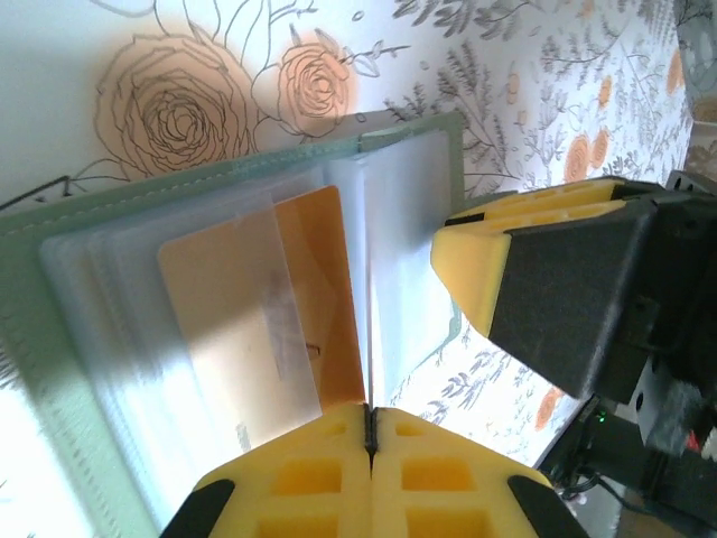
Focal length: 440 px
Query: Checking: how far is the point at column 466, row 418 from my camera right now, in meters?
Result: 0.258 meters.
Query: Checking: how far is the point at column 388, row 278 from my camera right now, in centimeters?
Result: 16.4 centimeters.
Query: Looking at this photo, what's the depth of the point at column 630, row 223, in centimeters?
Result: 11.1 centimeters.
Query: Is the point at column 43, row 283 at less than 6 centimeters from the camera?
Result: No.
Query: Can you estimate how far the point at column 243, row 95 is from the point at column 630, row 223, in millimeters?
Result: 105 millimeters.
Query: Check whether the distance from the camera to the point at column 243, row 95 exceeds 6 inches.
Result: No.
